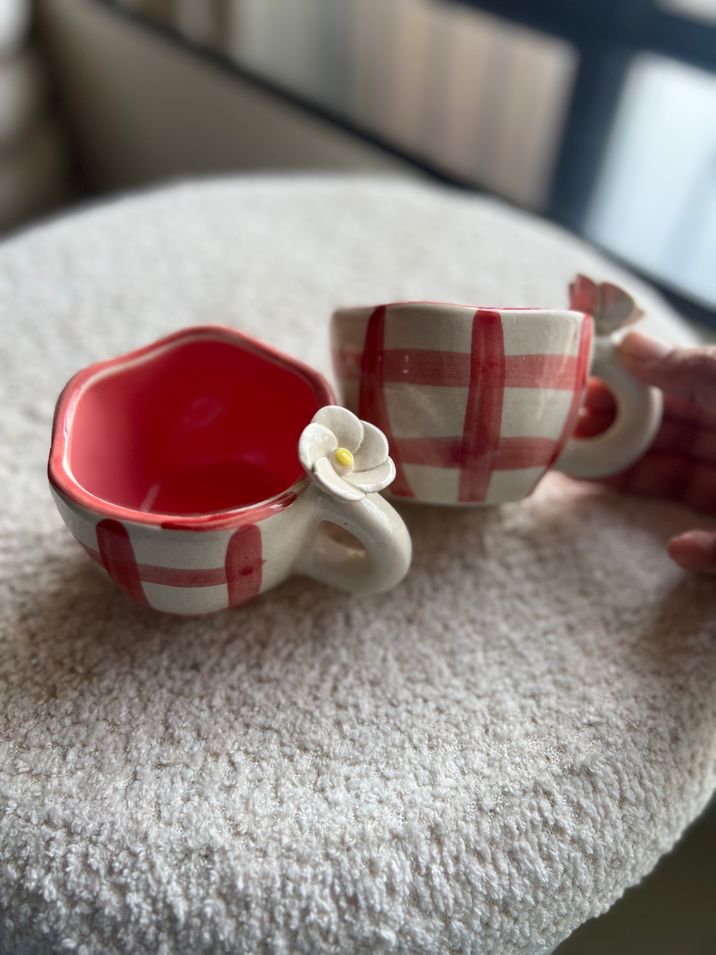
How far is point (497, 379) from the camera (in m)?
0.355
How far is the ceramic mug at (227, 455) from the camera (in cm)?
36.9
